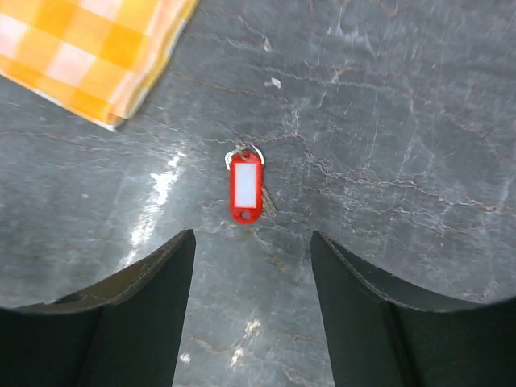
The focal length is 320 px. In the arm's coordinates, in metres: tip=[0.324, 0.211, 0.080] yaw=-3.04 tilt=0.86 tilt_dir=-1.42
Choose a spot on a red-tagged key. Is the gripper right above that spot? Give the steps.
Red-tagged key: at (246, 187)
Going straight down, the gripper lands at: (258, 224)
Offset right in the picture ≈ -0.009 m
Offset up in the picture ≈ 0.025 m
Picture right, in the arm's axes = (cos(yaw), sin(yaw)) = (cos(-3.04), sin(-3.04)) = (-0.995, -0.101)
Picture up, in the arm's axes = (-sin(yaw), cos(yaw)) = (0.101, -0.995)
Move = offset right × picture right + offset up × picture up = -0.009 × (-0.995, -0.101) + 0.025 × (0.101, -0.995) = (0.011, -0.024) m
New position = tip + move = (0.324, 0.211) + (0.011, -0.024) = (0.335, 0.187) m
Distance to move = √(0.011² + (-0.024)²) = 0.026 m
Lined up (within 0.02 m)? 0.026 ≥ 0.02, so no
